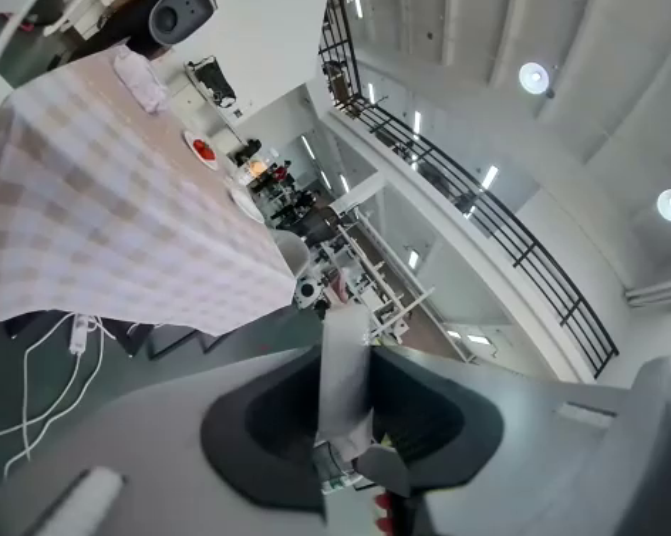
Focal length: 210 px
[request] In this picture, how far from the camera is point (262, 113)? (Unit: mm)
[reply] Maybe 4284 millimeters.
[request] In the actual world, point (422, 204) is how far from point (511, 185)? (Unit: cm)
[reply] They're about 218.7 centimeters apart.
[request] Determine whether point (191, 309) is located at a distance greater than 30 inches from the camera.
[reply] no
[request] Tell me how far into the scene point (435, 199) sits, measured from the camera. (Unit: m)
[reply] Looks like 3.098 meters.
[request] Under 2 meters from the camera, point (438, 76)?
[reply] no
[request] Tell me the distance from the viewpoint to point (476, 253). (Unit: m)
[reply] Roughly 2.829 meters from the viewpoint.
